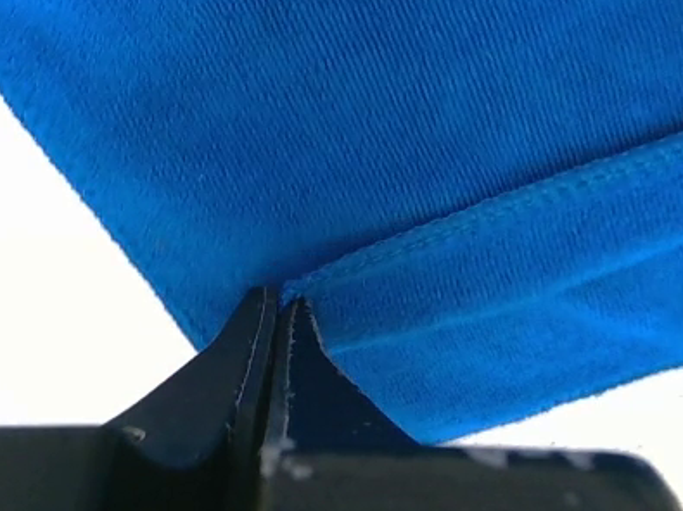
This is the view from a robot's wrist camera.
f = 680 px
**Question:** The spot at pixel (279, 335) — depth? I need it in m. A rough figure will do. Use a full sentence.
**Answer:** Along the camera's viewing axis, the spot at pixel (279, 335) is 0.11 meters out.

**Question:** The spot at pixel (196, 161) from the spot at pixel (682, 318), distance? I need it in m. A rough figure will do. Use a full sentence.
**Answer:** The Euclidean distance from the spot at pixel (196, 161) to the spot at pixel (682, 318) measures 0.12 meters.

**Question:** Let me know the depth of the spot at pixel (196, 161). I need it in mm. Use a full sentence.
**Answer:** The z-distance from the camera to the spot at pixel (196, 161) is 129 millimeters.

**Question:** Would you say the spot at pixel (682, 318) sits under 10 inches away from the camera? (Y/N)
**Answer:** Y

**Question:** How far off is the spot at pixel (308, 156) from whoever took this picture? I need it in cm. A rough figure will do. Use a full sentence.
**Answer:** In this image, the depth of the spot at pixel (308, 156) is roughly 13 centimeters.

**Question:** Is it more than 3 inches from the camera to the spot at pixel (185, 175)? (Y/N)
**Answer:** Y

